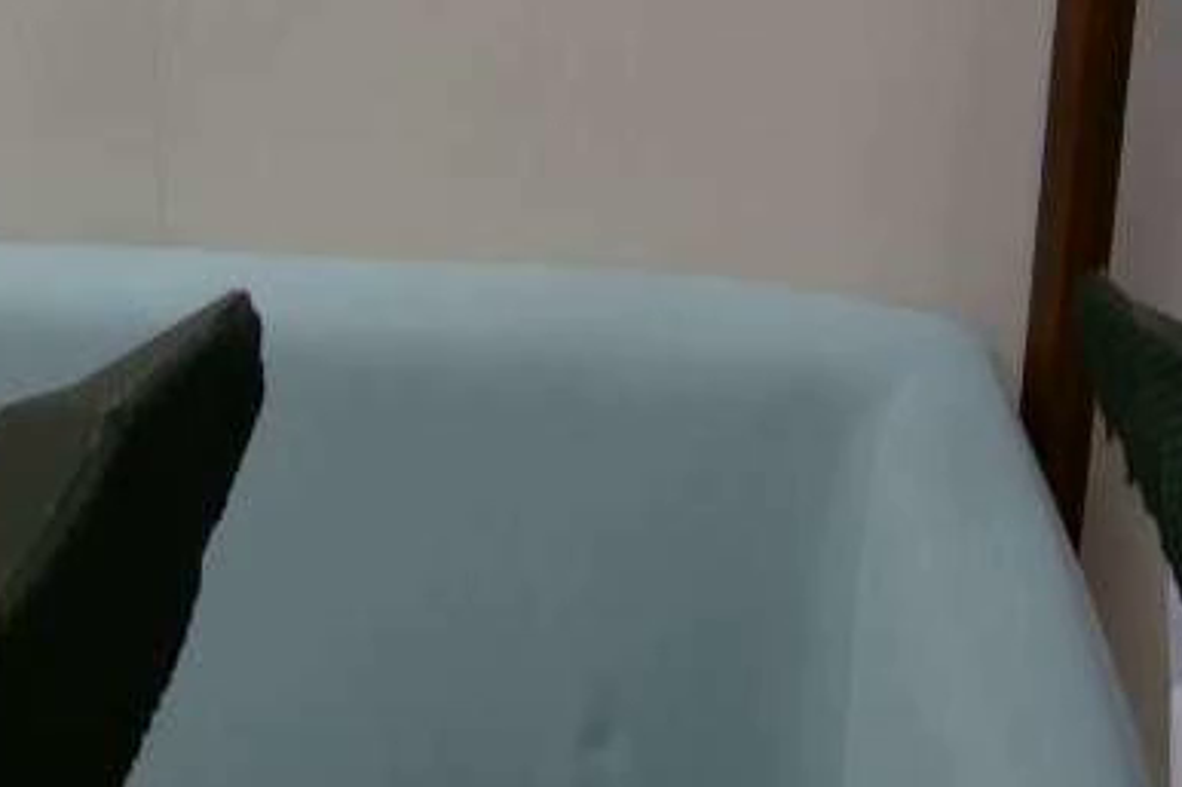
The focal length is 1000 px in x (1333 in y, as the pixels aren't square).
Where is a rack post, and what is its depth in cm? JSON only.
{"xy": [1100, 53], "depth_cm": 69.5}
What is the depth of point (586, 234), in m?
0.739
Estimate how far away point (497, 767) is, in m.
0.732
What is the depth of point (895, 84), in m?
0.707
